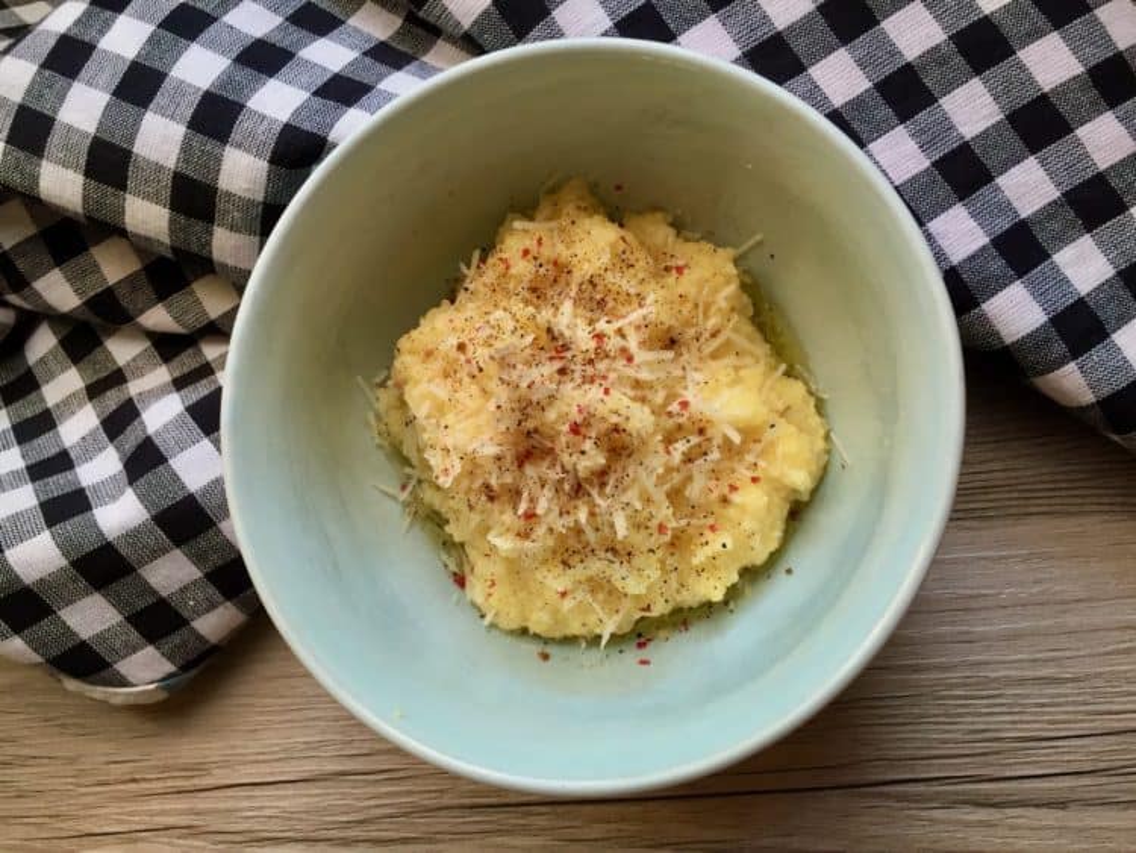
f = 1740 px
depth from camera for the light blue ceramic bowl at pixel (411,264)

0.411 meters

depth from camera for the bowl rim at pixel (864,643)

0.355 meters

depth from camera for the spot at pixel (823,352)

0.400 meters

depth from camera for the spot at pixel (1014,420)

0.417 meters

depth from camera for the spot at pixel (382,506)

0.409 meters

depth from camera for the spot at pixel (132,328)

0.443 meters

